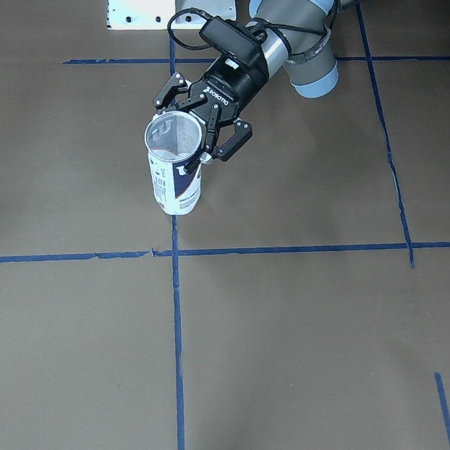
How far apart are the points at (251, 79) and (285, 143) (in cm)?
27.2
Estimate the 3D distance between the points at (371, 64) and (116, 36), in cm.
52.2
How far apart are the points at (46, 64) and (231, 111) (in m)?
0.48
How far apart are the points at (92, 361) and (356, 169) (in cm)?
56.1
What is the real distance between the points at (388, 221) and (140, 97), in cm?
51.0
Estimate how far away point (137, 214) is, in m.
0.86
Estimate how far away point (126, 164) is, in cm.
89.9
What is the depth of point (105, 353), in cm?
76.7
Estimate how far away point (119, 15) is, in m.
1.02
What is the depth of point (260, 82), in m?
0.69
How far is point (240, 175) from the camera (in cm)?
89.7
